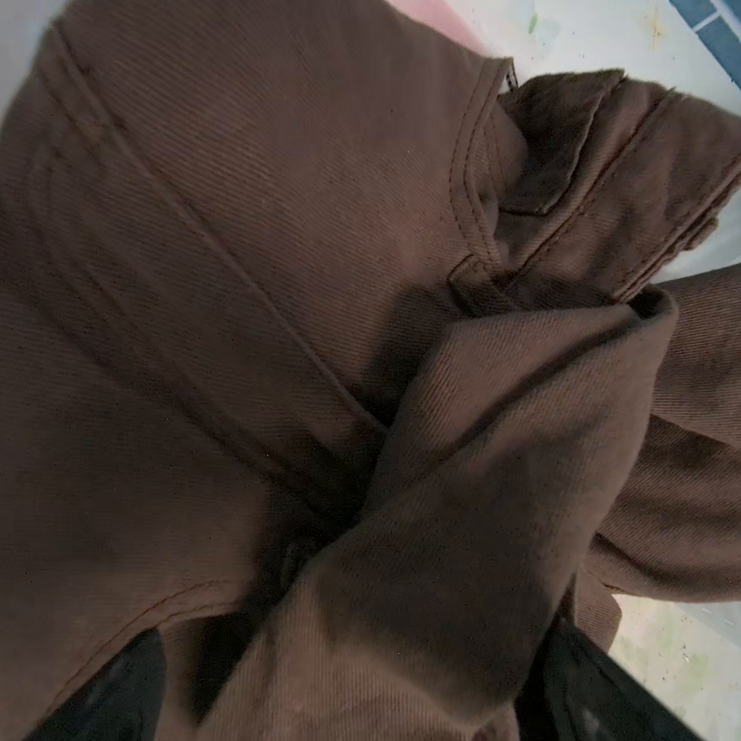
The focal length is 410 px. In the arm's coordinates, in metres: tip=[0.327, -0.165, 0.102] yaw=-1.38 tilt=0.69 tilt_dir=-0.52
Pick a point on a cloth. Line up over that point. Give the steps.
Cloth: at (330, 412)
Going straight down, the gripper lands at: (291, 583)
Gap right in the picture ~ 0.006 m
Gap up in the picture ~ 0.049 m
Picture right, in the arm's axes = (cos(yaw), sin(yaw)) = (cos(-1.38), sin(-1.38)) = (0.190, -0.982)
Picture up, in the arm's axes = (-sin(yaw), cos(yaw)) = (0.982, 0.190)
Move = gap right * picture right + gap up * picture up = 0.006 * (0.190, -0.982) + 0.049 * (0.982, 0.190) = (0.049, 0.003) m
Goal = tip + move = (0.327, -0.165) + (0.049, 0.003) = (0.376, -0.162) m
Length of the move = sqrt(0.049**2 + 0.003**2) = 0.049 m
Lined up to begin with (within 0.02 m)? 0.049 >= 0.02, so no
